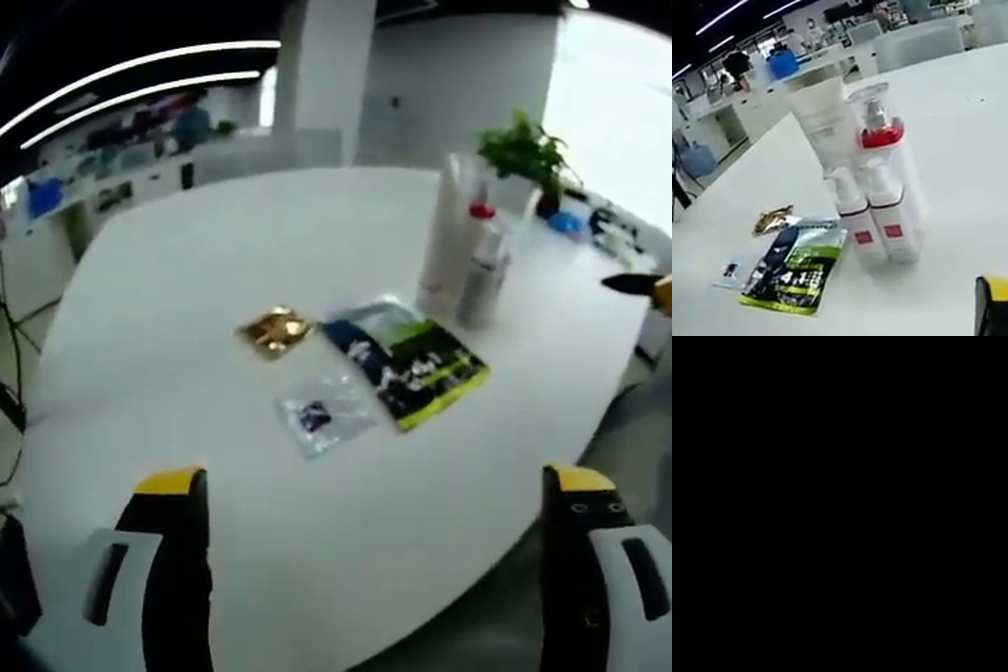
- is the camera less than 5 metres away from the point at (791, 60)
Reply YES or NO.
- YES.
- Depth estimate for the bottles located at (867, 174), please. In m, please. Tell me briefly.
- From where the picture was taken, the bottles located at (867, 174) is about 0.23 metres away.
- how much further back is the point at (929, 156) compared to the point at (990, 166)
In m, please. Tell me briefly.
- The depth of the point at (929, 156) exceeds that of the point at (990, 166) by 0.09 metres.
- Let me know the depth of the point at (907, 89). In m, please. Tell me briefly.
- Along the camera's viewing axis, the point at (907, 89) is 0.79 metres out.
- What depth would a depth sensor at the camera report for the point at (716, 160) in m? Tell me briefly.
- From where the picture was taken, the point at (716, 160) is about 3.68 metres away.
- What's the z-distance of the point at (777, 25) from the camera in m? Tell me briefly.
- From where the picture was taken, the point at (777, 25) is about 4.99 metres away.
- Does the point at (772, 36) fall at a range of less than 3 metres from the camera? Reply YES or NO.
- NO.
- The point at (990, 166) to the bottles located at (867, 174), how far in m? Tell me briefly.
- Straight-line distance, the point at (990, 166) to the bottles located at (867, 174): 0.22 metres.
